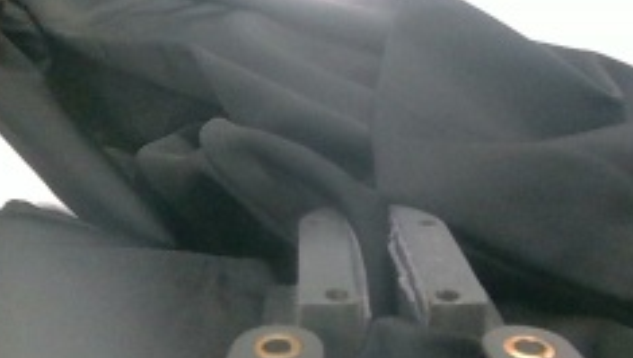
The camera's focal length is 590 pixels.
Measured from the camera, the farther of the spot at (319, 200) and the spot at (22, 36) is the spot at (22, 36).
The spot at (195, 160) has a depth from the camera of 0.15 metres.
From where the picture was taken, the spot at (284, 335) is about 0.07 metres away.
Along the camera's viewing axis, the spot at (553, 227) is 0.13 metres out.
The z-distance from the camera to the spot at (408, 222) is 0.11 metres.
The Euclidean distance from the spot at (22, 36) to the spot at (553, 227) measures 0.16 metres.
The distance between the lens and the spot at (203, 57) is 0.17 metres.
